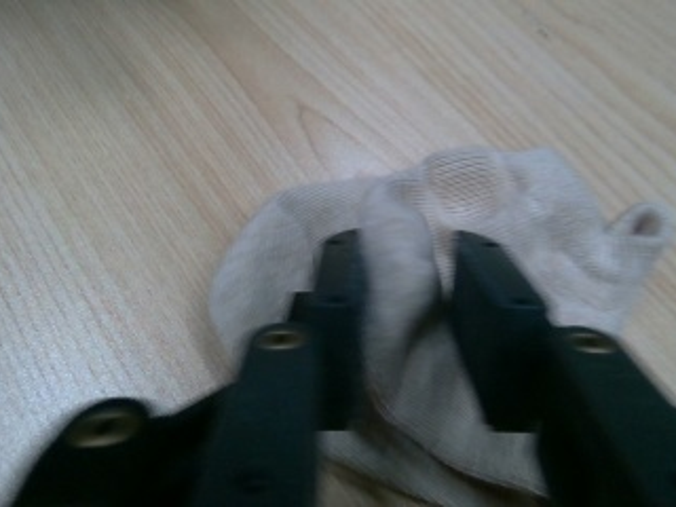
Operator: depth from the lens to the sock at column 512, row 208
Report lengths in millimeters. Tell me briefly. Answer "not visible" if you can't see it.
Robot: Somewhere near 104 mm.
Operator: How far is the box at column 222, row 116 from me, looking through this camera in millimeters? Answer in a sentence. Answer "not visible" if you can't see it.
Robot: not visible
